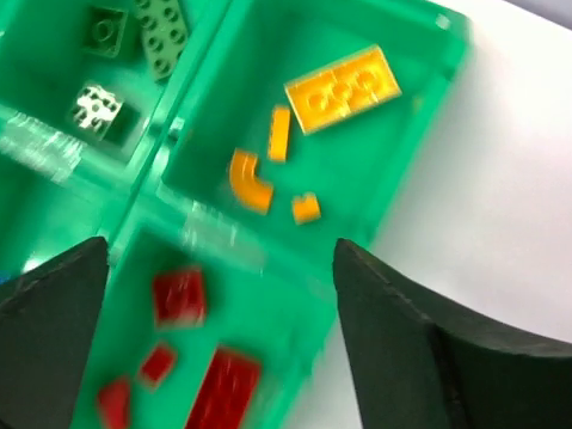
1. Which side of the image is free of the green legos at 160,20, left or right?
right
2. After mirroring the image horizontally, which of the two has the smaller x coordinate, the orange legos at 344,89 or the green legos at 160,20?
the orange legos
3. Which word wrongly describes where the red legos at 220,397 is relative to the orange legos at 344,89, left or right?
right
